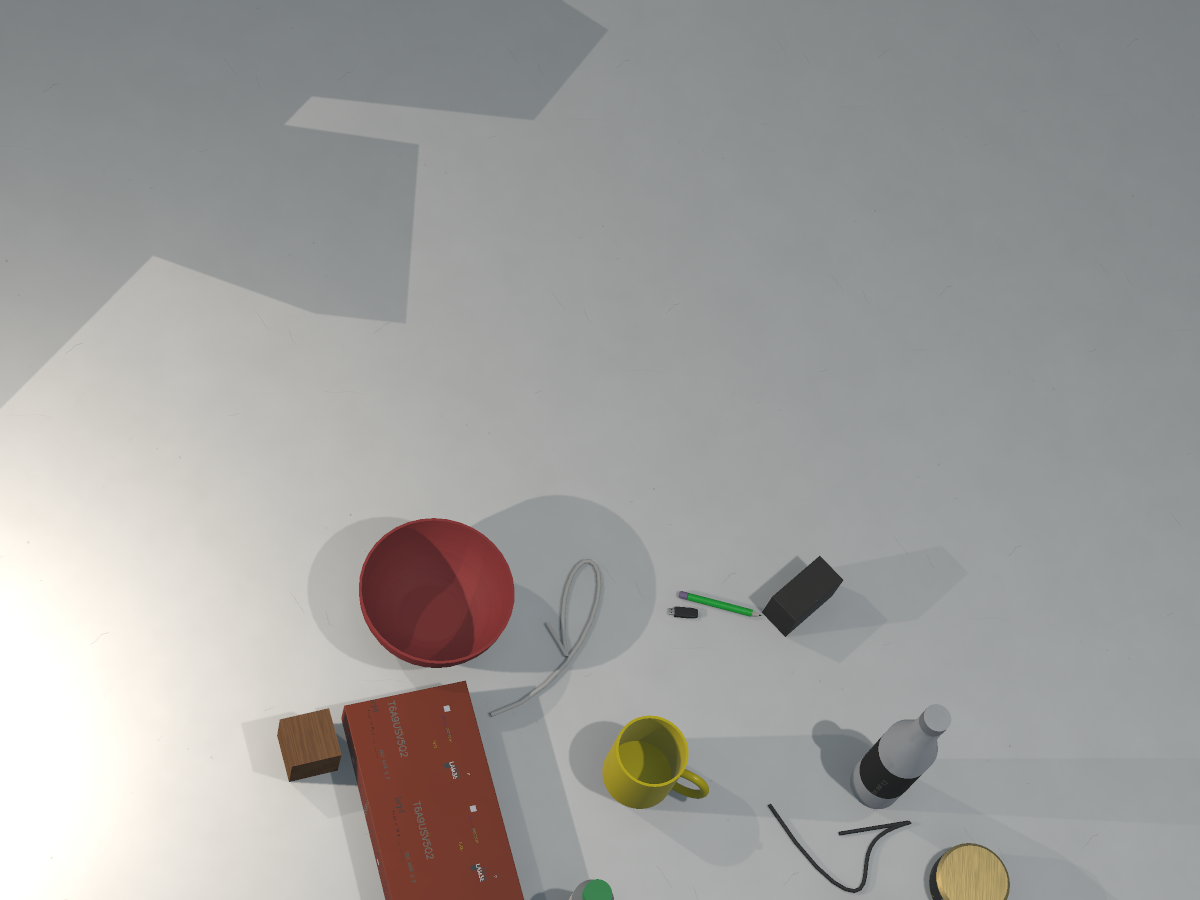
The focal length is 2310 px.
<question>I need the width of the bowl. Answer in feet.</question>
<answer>around 0.6 ft</answer>
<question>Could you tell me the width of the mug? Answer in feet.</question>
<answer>around 0.3 ft</answer>
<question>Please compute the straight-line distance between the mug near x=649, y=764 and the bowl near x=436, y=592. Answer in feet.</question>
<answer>around 1.0 ft</answer>
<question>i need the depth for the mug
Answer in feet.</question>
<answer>around 8.5 ft</answer>
